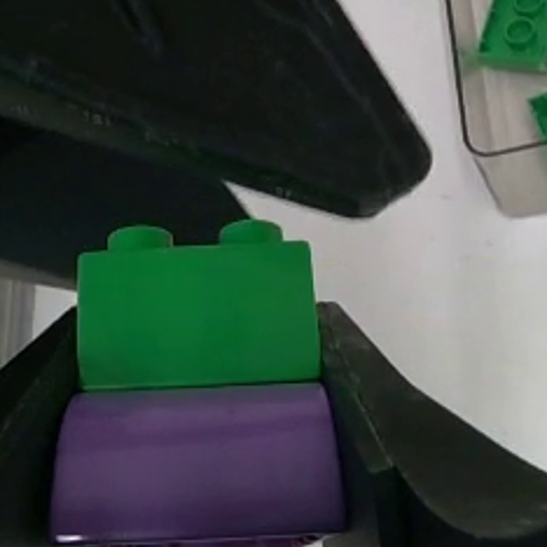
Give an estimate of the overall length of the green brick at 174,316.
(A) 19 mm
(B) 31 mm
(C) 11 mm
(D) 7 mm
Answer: B
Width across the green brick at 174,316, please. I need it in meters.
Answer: 0.019 m
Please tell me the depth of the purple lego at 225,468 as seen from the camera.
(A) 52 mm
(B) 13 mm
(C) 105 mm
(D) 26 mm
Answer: C
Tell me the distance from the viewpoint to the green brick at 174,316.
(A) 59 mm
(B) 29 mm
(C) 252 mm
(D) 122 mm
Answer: D
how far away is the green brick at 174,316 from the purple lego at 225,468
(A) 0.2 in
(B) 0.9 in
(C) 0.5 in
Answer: B
